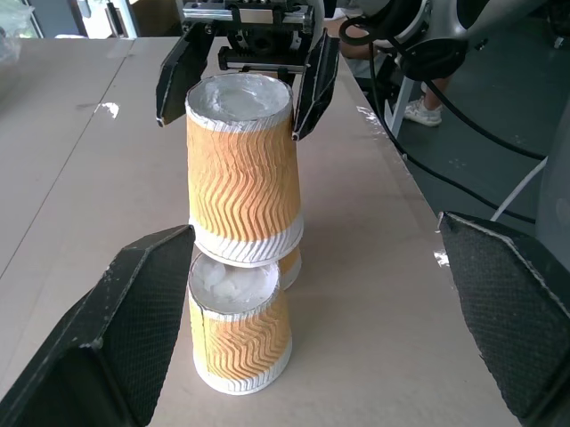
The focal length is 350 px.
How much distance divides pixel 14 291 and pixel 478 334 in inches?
12.48

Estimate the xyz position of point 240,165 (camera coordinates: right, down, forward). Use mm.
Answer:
(-21, -23, 165)

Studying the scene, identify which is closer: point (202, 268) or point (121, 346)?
point (121, 346)

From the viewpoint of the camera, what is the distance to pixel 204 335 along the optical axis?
0.196 m

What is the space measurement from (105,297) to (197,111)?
117 mm

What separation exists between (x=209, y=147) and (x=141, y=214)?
0.202 meters

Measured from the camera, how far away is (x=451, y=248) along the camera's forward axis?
9.4cm

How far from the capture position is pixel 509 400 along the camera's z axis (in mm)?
72

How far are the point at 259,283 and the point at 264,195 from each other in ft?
0.174

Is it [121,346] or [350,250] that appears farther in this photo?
[350,250]

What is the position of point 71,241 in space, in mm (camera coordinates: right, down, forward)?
(-188, 25, 309)

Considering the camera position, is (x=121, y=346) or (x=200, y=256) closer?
(x=121, y=346)

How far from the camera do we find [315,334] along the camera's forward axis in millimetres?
253

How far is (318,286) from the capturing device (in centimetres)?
28.1

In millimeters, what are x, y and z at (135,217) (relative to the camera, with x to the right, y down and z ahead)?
(-140, 4, 331)

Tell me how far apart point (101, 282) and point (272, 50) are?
206 mm

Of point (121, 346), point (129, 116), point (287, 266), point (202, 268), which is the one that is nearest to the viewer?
point (121, 346)

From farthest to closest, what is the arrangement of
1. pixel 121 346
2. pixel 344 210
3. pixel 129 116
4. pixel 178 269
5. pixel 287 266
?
pixel 129 116, pixel 344 210, pixel 287 266, pixel 178 269, pixel 121 346

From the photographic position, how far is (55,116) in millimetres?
460

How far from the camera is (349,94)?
0.528m

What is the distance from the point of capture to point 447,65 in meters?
0.355

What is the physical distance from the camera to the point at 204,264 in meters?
0.203
